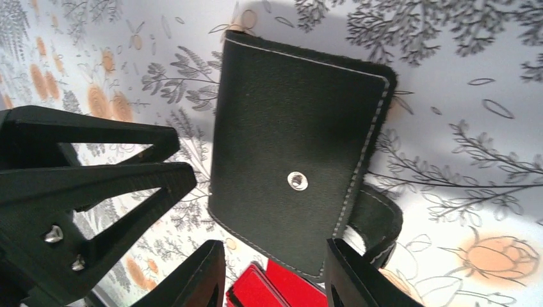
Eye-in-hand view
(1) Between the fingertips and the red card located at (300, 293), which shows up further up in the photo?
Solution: The fingertips are further up in the photo.
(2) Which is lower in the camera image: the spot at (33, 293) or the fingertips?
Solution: The spot at (33, 293) is lower in the camera image.
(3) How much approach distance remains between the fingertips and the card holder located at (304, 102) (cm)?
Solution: It's 3.2 centimeters.
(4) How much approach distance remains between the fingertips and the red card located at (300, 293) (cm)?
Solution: It's 3.8 centimeters.
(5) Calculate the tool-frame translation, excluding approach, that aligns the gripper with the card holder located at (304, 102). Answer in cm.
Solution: Go 0.9 centimeters to the right and 4.5 centimeters up.
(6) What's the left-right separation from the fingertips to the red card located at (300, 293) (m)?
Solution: Just about 0.013 meters to the right.
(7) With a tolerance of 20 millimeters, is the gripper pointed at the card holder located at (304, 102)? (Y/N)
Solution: N
